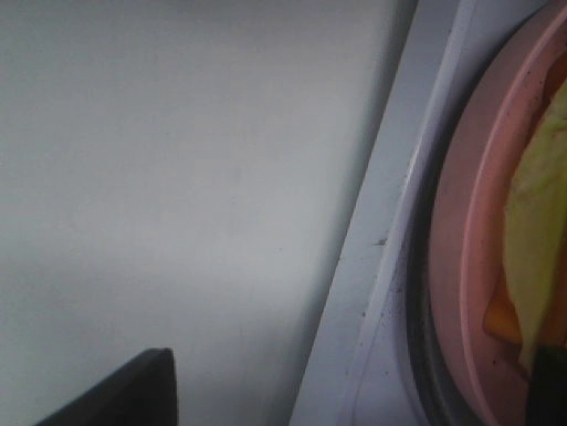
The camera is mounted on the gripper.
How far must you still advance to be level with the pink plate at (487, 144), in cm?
7.8 centimeters
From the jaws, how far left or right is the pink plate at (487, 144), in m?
Right by 0.045 meters
